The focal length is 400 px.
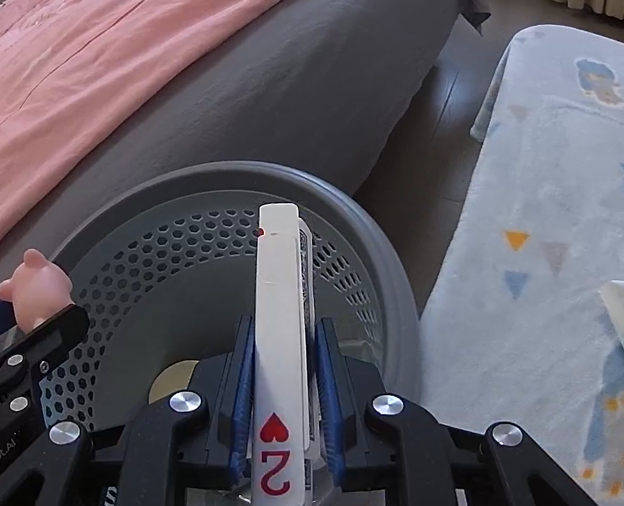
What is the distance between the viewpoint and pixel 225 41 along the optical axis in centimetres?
37.2

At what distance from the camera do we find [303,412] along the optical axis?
0.10m

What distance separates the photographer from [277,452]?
0.296 ft

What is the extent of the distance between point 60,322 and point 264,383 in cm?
10.3

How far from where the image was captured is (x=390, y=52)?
56.2 cm

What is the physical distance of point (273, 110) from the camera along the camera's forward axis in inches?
15.12

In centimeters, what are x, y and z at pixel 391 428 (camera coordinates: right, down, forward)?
(1.6, 3.5, 7.3)

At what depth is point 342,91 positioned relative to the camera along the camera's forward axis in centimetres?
47.5

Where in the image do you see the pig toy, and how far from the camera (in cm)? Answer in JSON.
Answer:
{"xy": [39, 288], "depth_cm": 14.8}

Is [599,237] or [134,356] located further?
[134,356]

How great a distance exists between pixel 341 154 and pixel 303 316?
0.43 metres

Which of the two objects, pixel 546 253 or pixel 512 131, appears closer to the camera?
pixel 546 253

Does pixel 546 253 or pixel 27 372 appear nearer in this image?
pixel 27 372

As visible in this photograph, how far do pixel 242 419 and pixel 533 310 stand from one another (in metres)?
0.17

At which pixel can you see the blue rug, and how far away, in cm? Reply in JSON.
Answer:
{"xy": [607, 160], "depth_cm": 22.5}

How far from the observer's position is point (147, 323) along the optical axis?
33.1 cm

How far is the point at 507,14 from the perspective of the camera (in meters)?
1.29

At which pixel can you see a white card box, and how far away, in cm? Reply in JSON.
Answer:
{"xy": [280, 346], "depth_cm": 10.8}

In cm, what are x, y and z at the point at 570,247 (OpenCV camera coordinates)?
(15.3, -0.1, 19.6)

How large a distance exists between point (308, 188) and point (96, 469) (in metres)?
0.20
